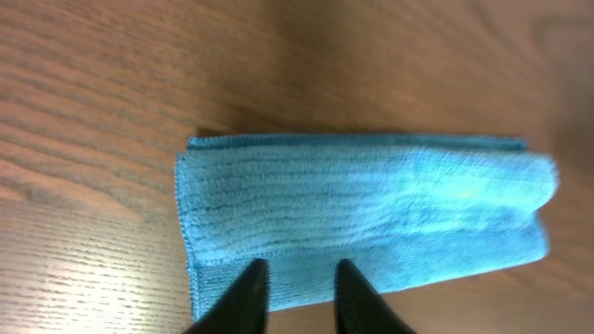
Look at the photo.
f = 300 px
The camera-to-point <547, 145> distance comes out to 30 cm.
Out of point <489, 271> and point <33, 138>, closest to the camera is point <33, 138>.
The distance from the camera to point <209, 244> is 18 cm.
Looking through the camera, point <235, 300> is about 7 cm away.
